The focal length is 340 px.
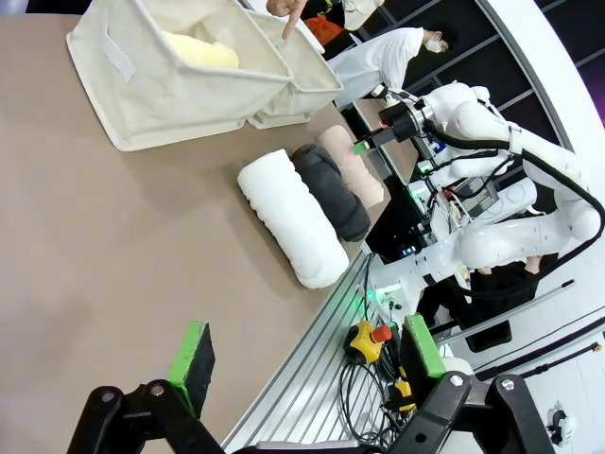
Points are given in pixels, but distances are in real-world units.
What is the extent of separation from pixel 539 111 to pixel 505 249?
4.009 meters

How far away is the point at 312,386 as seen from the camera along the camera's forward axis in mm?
640

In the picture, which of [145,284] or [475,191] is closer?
[145,284]

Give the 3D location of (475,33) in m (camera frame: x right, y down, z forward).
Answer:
(2.374, -2.712, 3.676)

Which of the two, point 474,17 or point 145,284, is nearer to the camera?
point 145,284

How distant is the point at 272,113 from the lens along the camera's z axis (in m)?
0.611

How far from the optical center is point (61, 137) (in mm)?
298

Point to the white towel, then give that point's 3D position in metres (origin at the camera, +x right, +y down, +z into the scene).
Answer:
(288,218), at (-0.018, -0.021, 0.483)

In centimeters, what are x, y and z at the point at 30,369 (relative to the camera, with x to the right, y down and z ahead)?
(-21.2, 10.7, 19.2)

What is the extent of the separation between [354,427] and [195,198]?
0.596m

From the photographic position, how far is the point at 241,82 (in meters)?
0.395

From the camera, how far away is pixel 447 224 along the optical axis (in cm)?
242.8

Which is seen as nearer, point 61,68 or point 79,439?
point 79,439

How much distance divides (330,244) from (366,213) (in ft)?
0.647

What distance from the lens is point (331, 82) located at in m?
0.792

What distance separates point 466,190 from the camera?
2816 millimetres

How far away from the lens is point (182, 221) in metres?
0.394

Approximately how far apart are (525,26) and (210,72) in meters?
4.757
